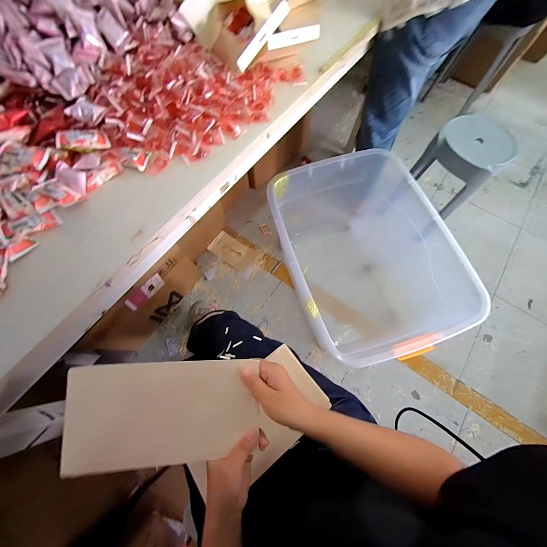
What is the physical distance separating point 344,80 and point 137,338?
177.4cm

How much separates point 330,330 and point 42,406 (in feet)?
3.011

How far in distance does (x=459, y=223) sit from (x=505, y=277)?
323mm

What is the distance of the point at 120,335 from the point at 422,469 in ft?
3.021

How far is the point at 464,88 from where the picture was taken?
153.0 centimetres

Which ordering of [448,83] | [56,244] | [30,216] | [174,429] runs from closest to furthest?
1. [174,429]
2. [30,216]
3. [56,244]
4. [448,83]

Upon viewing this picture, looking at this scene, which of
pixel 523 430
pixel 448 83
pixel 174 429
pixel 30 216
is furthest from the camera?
pixel 448 83

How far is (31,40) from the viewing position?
392mm

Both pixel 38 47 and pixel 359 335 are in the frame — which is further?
pixel 359 335

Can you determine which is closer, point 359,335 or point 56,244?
point 56,244

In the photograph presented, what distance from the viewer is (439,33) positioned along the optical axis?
57.1 cm

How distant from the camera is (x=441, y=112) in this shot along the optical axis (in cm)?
153.0

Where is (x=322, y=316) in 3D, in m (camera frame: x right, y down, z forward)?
(0.223, 0.193, 1.042)

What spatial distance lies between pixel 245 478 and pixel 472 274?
76.1 centimetres

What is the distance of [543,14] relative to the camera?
1020mm

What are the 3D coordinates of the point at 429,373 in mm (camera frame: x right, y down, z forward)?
(633, 408, 935)

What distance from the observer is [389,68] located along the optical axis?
0.661 m

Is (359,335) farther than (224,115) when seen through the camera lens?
Yes

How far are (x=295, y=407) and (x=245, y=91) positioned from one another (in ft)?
1.848

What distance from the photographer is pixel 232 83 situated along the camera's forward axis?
1.514ft

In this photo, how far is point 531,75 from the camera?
65.24 inches

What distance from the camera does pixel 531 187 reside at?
1.263 metres

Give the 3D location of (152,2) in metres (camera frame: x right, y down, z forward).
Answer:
(-0.241, -0.538, 0.458)
